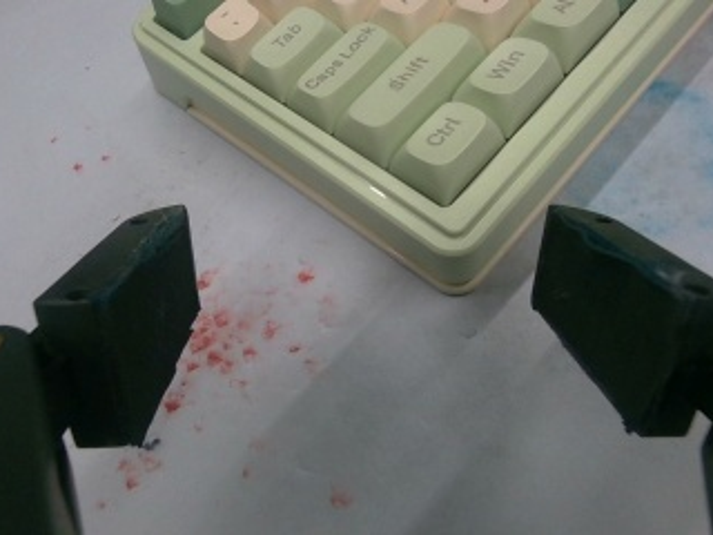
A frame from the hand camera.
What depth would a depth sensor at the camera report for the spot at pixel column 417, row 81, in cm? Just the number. 11.8
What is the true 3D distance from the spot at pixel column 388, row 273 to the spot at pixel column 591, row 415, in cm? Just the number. 5.8
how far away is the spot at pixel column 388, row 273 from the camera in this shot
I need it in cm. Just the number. 13.2
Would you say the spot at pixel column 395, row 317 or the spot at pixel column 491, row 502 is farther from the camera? spot at pixel column 395, row 317
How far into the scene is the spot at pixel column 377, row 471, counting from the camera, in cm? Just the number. 11.1
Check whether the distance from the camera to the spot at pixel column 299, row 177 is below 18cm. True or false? true
